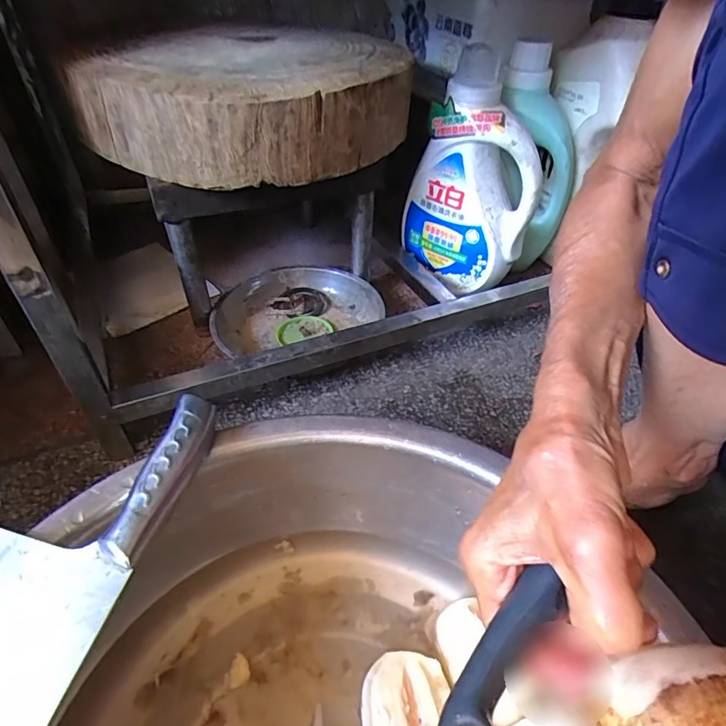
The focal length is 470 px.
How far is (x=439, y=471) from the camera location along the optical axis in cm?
35.9

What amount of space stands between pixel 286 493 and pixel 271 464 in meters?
0.03

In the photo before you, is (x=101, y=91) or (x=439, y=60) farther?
(x=439, y=60)

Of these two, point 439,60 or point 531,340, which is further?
point 439,60

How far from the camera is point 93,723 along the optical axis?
30.8 centimetres

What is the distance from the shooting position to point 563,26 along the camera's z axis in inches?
25.58

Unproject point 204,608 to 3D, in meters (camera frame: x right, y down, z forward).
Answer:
(-0.121, 0.188, 0.363)

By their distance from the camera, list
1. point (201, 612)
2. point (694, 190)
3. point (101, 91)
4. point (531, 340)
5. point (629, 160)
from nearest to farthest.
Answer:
point (694, 190)
point (629, 160)
point (201, 612)
point (101, 91)
point (531, 340)

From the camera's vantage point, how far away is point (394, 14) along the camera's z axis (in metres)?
0.81

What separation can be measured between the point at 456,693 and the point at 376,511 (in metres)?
0.20

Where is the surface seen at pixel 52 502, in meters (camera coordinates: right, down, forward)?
(-0.288, 0.129, 0.439)

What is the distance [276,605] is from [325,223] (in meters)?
0.64

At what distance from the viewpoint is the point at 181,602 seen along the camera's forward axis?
35.7 cm

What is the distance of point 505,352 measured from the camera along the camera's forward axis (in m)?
0.62

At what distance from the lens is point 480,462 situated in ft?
1.13

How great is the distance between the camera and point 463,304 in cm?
57.7

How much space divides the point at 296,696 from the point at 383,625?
0.08 m

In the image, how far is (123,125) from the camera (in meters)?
0.46

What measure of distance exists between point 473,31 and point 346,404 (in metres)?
0.53

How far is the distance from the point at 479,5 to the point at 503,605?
71.5 centimetres

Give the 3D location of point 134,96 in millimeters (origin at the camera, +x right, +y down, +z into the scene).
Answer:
(-209, -243, 433)

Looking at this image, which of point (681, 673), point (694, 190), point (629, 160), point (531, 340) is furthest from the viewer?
point (531, 340)

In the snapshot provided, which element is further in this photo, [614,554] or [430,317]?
[430,317]
